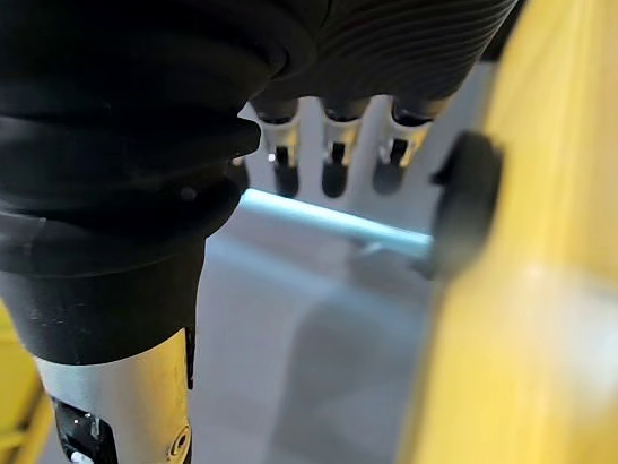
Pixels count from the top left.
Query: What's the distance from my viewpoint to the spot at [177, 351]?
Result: approx. 8.0 cm
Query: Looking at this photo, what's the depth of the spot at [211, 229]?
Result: approx. 6.9 cm
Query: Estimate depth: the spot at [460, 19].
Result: approx. 7.0 cm
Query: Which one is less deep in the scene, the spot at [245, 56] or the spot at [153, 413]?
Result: the spot at [245, 56]
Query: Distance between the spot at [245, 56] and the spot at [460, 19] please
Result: approx. 4.5 cm
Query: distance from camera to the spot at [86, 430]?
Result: approx. 7.7 cm
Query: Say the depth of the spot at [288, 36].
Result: approx. 6.3 cm
